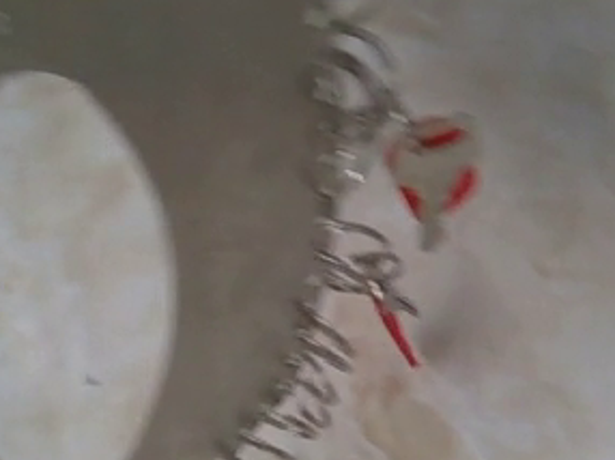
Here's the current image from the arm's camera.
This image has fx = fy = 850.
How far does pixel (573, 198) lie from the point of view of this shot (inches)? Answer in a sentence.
The depth is 12.4 in.

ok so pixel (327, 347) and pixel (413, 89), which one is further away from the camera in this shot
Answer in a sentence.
That would be pixel (413, 89).

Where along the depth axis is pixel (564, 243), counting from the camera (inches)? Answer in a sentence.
The depth is 12.0 in.

